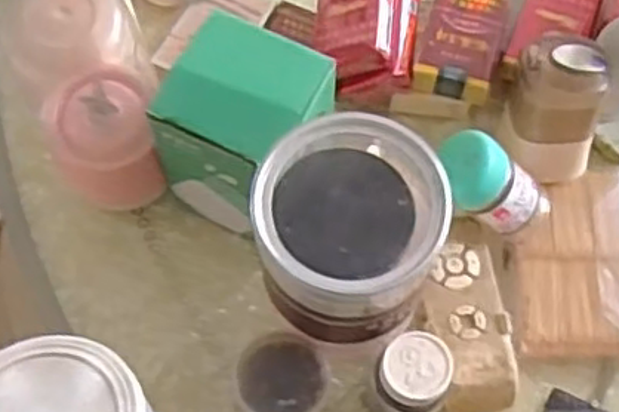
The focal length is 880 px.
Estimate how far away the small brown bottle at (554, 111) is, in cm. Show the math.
Endpoints: (582, 38), (540, 184)
Real size ≈ 10.0 cm
Apparent size = √((582 − 540)² + (184 − 38)²) = 152 px
Depth = focal length × real size / apparent size = 880 × 10.0 / 152 = 57.9 cm
